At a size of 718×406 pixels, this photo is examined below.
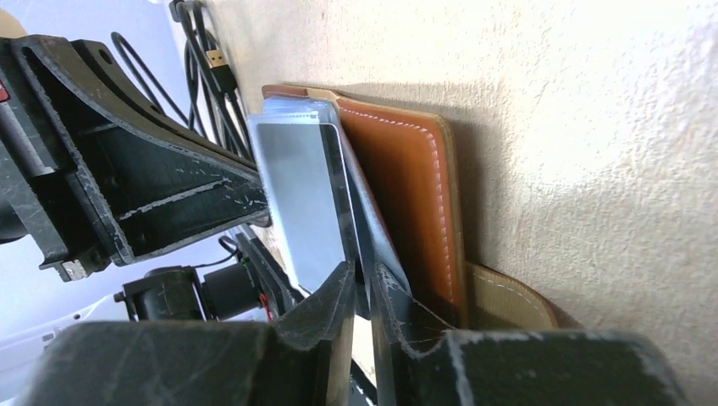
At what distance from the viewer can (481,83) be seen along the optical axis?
0.082m

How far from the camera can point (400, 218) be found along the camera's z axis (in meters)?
0.118

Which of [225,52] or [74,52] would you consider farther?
[225,52]

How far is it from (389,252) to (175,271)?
390 mm

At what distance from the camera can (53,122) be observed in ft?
0.479

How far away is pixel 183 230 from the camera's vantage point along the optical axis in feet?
0.606

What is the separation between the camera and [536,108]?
7.2cm

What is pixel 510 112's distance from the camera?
3.07 inches

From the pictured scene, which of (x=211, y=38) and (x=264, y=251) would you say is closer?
(x=211, y=38)

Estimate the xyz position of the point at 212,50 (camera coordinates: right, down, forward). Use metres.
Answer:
(-0.118, -0.121, 0.280)

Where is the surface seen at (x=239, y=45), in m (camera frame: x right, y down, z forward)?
(-0.086, -0.111, 0.249)

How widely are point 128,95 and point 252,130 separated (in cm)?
6.8

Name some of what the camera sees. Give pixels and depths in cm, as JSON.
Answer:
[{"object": "raised grey leaf", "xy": [296, 203], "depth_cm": 16.2}]

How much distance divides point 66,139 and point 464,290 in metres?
0.165

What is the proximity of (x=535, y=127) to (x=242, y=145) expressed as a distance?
252 millimetres

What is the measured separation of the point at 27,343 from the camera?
1.160 feet

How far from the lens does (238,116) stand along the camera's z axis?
0.294 metres

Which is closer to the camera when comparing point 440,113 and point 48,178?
point 440,113
